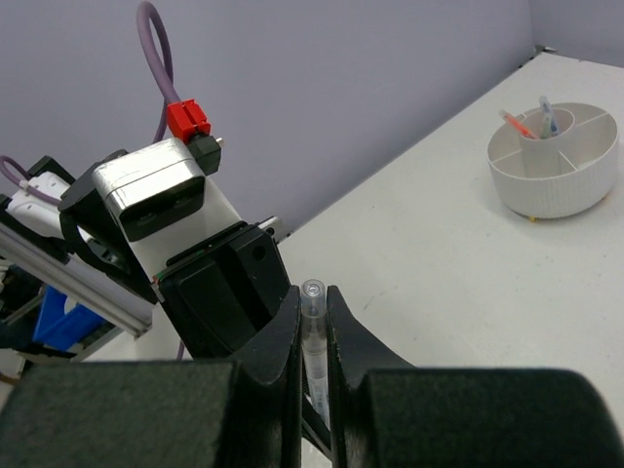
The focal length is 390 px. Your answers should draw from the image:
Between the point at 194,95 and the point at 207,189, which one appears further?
the point at 194,95

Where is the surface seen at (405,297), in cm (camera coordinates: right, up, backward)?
(12.4, -8.4, -55.8)

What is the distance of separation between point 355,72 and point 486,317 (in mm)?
487

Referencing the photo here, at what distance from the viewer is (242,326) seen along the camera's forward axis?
0.192 meters

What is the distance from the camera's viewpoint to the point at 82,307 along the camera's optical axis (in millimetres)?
953

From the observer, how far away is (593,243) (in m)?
0.474

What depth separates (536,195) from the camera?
1.582ft

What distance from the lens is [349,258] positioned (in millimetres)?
663

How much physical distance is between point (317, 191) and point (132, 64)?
0.402m

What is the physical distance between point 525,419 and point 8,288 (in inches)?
64.91

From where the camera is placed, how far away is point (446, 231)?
1.964 feet

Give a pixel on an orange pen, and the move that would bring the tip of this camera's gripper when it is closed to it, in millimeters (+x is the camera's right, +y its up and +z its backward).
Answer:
[516, 125], offset (248, 162, -329)

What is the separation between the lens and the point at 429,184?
0.682m

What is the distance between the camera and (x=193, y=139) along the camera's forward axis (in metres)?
0.185

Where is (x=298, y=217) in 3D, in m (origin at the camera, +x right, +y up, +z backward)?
(-0.045, 0.048, -0.832)

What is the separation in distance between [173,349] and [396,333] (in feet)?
1.430

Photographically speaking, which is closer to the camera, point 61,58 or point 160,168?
point 160,168

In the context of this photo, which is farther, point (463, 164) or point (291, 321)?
point (463, 164)
